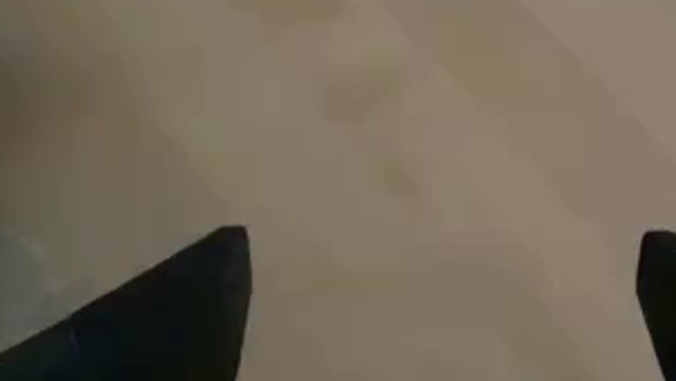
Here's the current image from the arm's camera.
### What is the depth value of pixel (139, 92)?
25.0 cm

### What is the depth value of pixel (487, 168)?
24.2 cm

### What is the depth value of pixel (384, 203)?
23.5 cm

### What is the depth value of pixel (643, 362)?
21.4 cm

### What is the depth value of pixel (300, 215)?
23.2 cm

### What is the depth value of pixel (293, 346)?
21.3 cm

